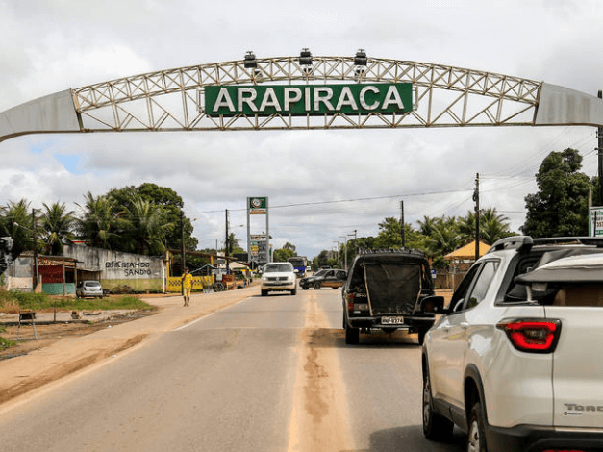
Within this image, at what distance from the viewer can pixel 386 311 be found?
56.5ft

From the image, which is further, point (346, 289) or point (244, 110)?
point (244, 110)

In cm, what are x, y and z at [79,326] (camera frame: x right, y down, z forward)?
(-714, 323, 2541)

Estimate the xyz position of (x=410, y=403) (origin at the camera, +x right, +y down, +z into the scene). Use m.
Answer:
(1.34, 2.19, 9.79)

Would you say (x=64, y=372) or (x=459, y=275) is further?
(x=459, y=275)

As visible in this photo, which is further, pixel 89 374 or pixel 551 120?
pixel 551 120

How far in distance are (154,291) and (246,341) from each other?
169ft

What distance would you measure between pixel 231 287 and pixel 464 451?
70886mm

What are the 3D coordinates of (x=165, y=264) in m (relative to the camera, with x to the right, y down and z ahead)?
(-11.78, 3.38, 68.69)

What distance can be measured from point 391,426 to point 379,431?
1.07 feet

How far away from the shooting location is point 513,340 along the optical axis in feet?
15.5

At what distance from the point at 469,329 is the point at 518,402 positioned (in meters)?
1.16

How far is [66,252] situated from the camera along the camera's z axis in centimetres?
6767

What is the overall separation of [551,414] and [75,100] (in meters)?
20.5

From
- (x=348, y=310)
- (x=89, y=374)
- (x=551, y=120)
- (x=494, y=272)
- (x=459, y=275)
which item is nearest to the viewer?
(x=494, y=272)

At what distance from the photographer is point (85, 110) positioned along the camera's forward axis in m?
23.0

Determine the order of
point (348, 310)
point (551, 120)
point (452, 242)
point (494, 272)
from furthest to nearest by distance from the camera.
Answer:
point (452, 242) > point (551, 120) > point (348, 310) > point (494, 272)

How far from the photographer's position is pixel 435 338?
724 centimetres

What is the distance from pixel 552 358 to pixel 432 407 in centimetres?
294

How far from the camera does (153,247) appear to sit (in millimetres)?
77791

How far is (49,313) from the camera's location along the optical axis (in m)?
33.9

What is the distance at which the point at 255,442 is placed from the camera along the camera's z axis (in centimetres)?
749

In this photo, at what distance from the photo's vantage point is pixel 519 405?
15.2ft
